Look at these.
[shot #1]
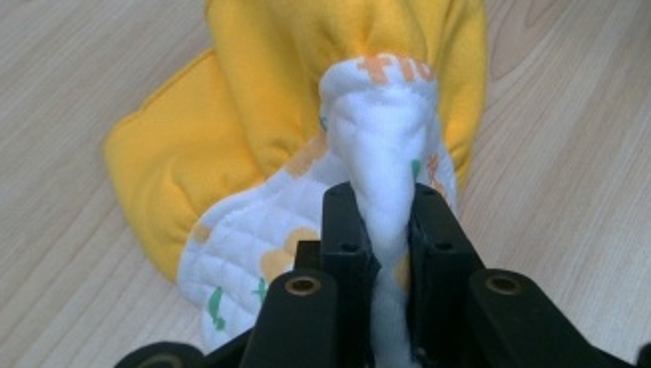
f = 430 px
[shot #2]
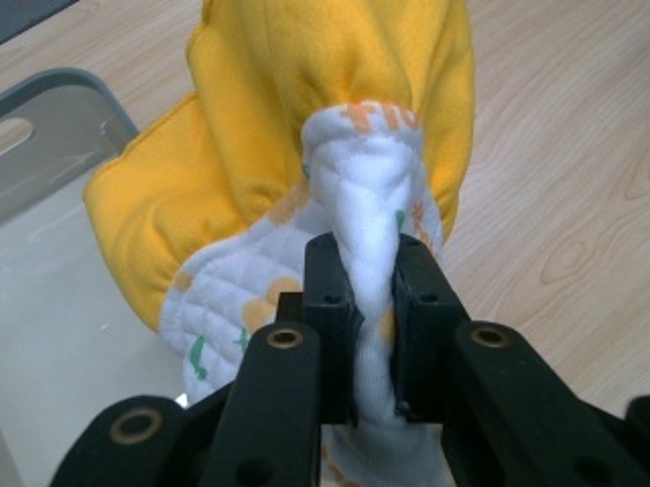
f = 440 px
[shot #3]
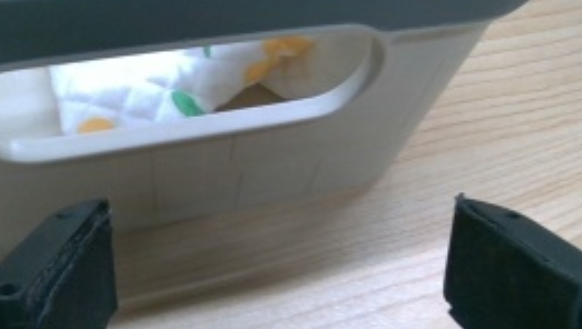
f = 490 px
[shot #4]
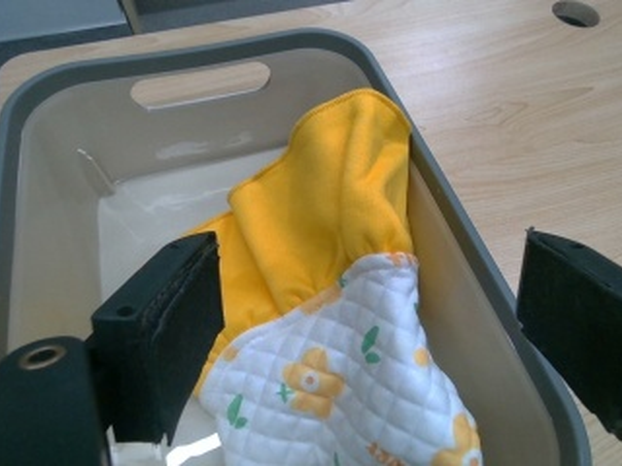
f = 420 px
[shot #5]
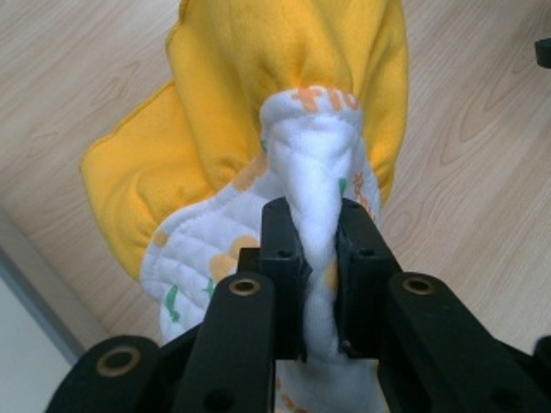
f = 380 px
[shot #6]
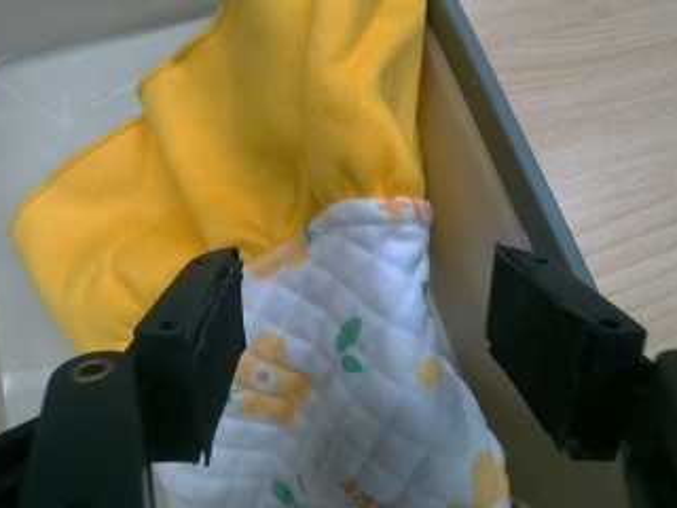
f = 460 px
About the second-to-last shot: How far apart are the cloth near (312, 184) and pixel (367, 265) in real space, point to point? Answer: 0.022 m
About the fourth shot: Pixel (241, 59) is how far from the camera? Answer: 0.251 m
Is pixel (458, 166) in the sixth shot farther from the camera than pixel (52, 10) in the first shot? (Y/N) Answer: N
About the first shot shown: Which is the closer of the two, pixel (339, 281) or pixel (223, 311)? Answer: Pixel (339, 281)
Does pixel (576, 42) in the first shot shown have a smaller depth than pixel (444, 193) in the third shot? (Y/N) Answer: N
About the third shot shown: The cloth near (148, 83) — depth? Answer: 0.152 m
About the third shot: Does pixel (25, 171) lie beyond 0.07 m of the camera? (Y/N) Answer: Y
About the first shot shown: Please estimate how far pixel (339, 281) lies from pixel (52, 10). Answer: 0.234 m
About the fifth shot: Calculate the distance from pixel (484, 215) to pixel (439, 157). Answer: 0.058 m
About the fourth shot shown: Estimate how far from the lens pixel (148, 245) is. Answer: 0.272 m
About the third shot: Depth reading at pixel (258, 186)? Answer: 0.146 m
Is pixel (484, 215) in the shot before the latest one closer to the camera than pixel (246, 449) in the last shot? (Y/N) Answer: N
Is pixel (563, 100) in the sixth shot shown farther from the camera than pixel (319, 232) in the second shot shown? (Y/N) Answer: Y
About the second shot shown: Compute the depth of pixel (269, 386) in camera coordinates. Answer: 0.061 m
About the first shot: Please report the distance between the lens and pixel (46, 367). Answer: 0.180 m
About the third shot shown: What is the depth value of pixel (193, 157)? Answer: 0.119 m
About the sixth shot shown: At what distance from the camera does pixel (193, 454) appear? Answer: 0.072 m
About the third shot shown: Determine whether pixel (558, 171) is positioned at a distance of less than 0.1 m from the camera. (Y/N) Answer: N
